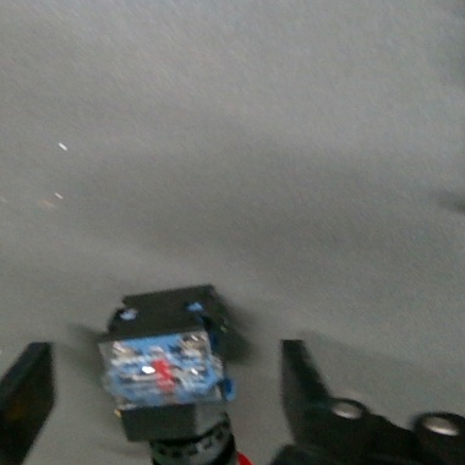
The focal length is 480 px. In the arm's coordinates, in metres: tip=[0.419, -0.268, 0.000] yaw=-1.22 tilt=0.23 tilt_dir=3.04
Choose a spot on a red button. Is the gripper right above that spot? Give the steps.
Red button: at (167, 373)
Going straight down, the gripper lands at: (168, 379)
Error right in the image ≈ 0.003 m
Error up in the image ≈ 0.017 m
Image right, in the arm's axes = (cos(yaw), sin(yaw)) = (cos(-1.22), sin(-1.22)) = (0.344, -0.939)
Image up, in the arm's axes = (-sin(yaw), cos(yaw)) = (0.939, 0.344)
Move = error right · image right + error up · image up = 0.003 · (0.344, -0.939) + 0.017 · (0.939, 0.344) = (0.017, 0.003) m
Target = tip + move = (0.419, -0.268) + (0.017, 0.003) = (0.436, -0.265) m
Length of the move = √(0.017² + 0.003²) = 0.017 m
Lined up (within 0.02 m)? 0.017 < 0.02, so yes
